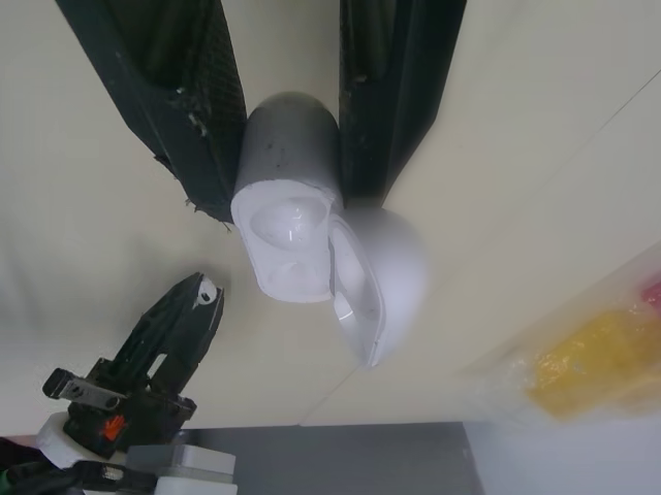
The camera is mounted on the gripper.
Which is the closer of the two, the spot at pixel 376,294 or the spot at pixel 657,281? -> The spot at pixel 376,294
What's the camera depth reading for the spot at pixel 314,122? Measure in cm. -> 7.9 cm
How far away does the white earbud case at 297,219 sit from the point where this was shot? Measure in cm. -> 7.5 cm
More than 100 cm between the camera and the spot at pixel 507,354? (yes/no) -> No
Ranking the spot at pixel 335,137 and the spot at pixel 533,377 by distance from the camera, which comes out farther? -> The spot at pixel 533,377
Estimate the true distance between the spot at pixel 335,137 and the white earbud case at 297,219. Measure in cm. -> 1.9 cm
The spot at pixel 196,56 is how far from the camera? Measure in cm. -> 6.2 cm
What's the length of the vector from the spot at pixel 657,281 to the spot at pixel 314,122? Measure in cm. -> 43.7 cm
